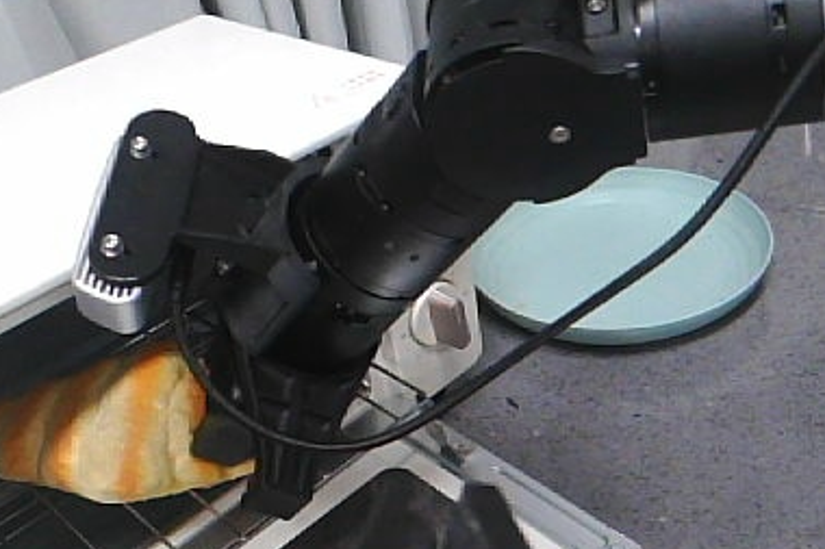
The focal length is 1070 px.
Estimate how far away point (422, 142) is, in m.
0.299
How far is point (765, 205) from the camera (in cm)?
75.1
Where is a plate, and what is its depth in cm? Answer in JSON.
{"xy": [554, 252], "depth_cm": 72.2}
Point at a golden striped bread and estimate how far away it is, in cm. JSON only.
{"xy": [100, 432], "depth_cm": 44.8}
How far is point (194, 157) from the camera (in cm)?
34.7
